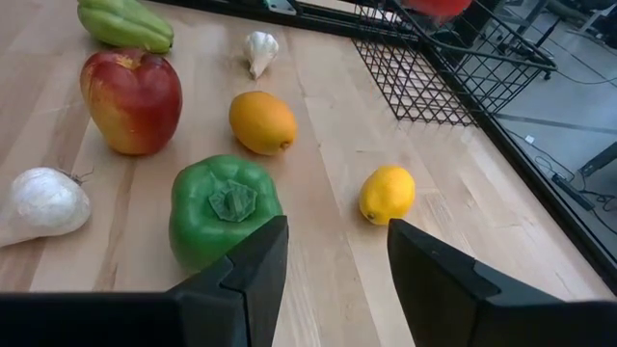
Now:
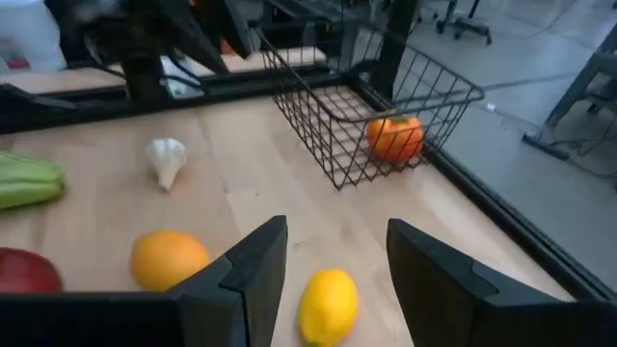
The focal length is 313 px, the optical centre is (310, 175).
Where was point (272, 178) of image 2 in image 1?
[345, 99]
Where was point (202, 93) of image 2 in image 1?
[295, 12]
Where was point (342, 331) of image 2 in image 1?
[397, 213]
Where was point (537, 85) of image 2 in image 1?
[582, 132]
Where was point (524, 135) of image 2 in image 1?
[555, 175]
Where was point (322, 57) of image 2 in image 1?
[400, 20]
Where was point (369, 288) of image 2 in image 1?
[417, 202]
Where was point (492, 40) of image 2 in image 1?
[550, 77]
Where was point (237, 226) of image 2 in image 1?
[312, 123]
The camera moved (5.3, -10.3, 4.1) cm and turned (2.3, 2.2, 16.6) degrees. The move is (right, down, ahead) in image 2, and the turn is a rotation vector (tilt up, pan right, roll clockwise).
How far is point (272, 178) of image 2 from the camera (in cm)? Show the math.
Same point in image 1: (345, 99)
Lens distortion: small
Without the rotation = (345, 99) rotated by (-2.3, -2.2, -16.6) degrees = (312, 107)
Disparity in y = 107 - 178 = -71 px
Pixels from centre = 107 - 175 = -68 px
Depth = (focal length * move down - pixels from centre * move ahead) / disparity = (313 * (-10.3) - (-68) * 4.1) / (-71) = (-3223.9 - (-278.8)) / (-71) = -2945.1 / (-71) = 41.5 cm
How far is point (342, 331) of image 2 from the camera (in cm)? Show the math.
Same point in image 1: (397, 213)
Lens distortion: small
Without the rotation = (397, 213) rotated by (-2.3, -2.2, -16.6) degrees = (394, 201)
Disparity in y = 201 - 331 = -130 px
Pixels from centre = 201 - 175 = 26 px
Depth = (focal length * move down - pixels from centre * move ahead) / disparity = (313 * (-10.3) - 26 * 4.1) / (-130) = (-3223.9 - 106.6) / (-130) = -3330.5 / (-130) = 25.6 cm
